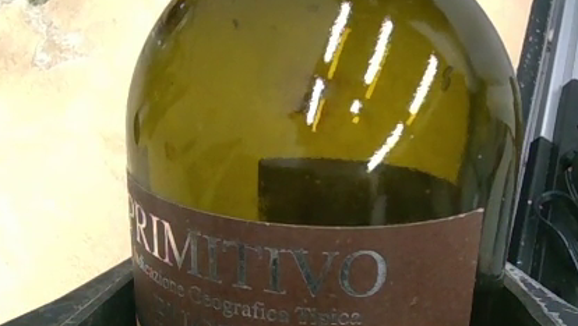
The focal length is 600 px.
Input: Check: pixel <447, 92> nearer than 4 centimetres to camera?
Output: No.
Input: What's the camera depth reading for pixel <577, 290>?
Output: About 34.9 centimetres.
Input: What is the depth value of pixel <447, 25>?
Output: About 9.4 centimetres.
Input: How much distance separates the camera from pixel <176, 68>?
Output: About 9.5 centimetres.
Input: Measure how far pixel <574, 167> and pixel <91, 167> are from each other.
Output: About 29.5 centimetres.
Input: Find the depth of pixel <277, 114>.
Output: About 8.7 centimetres.
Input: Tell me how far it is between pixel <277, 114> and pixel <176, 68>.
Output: About 1.9 centimetres.
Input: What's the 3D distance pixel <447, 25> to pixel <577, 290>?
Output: About 31.2 centimetres.
